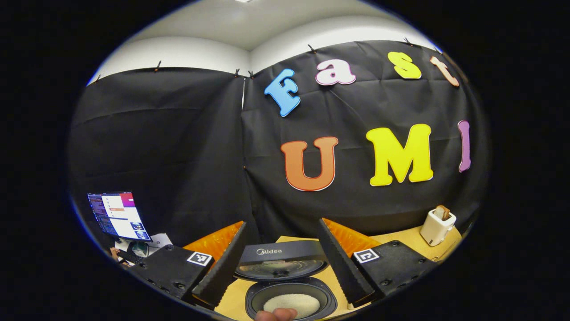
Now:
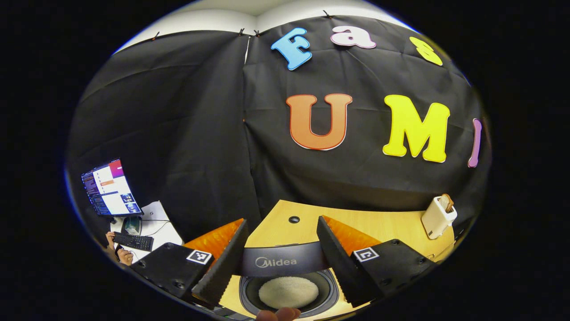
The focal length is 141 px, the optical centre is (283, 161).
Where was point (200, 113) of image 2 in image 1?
[204, 158]
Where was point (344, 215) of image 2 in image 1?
hidden
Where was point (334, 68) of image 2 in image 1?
[320, 114]
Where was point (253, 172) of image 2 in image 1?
[255, 213]
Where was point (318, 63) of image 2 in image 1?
[306, 106]
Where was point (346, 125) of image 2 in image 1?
[334, 166]
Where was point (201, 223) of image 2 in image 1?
hidden
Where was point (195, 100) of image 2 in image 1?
[199, 145]
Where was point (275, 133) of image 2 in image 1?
[273, 177]
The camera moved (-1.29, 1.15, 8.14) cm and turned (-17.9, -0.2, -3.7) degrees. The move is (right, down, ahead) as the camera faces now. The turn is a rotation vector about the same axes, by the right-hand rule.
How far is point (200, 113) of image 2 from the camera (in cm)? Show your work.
In image 1: (204, 158)
Lens distortion: too large to triangulate
Depth by eye ≈ 60.9 cm
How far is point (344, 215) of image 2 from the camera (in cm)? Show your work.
In image 1: hidden, so can't triangulate
Depth by eye ≈ 59.7 cm
